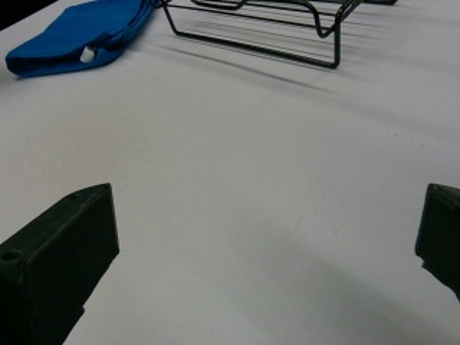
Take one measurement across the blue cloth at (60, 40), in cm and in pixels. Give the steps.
Real size ≈ 15.8 cm
Endpoints: (12, 50), (140, 25)
Size in the image = √((140 - 12)² + (50 - 25)²) = 130 px
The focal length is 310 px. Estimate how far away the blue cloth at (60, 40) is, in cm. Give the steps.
Distance = focal length × real size / size in the image = 310 × 15.8 / 130 = 37.7 cm
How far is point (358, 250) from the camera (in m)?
0.145
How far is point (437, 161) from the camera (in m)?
0.166
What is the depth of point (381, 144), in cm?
18.2
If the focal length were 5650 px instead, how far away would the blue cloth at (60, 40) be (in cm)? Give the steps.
Distance = focal length × real size / size in the image = 5650 × 15.8 / 130 = 686.7 cm
